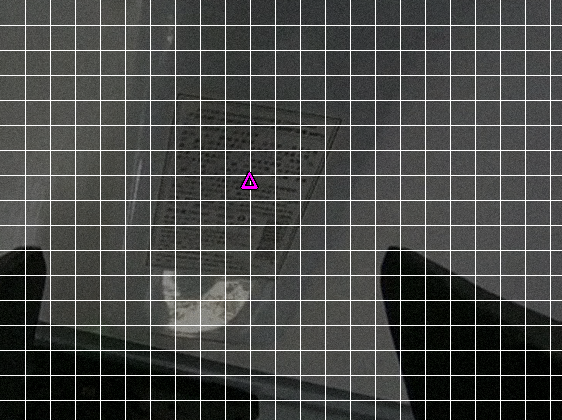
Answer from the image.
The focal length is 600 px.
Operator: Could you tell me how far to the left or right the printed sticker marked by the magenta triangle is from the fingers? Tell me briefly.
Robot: Looks like 1.2 cm to the right.
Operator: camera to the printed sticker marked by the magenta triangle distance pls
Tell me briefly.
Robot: It's 18.5 cm away.
